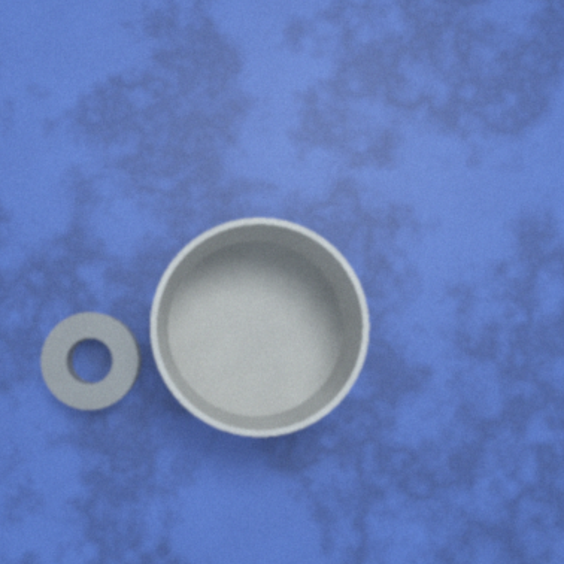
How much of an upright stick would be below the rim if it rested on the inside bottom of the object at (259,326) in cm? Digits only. 7
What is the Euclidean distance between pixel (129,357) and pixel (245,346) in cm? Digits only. 8
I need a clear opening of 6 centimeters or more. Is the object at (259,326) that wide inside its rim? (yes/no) Yes.
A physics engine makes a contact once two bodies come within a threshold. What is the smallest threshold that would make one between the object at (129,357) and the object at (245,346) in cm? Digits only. 2
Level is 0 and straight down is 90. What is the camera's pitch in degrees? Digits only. 84
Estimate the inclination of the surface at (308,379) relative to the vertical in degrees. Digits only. 90
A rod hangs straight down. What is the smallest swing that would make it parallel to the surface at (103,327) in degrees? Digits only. 90
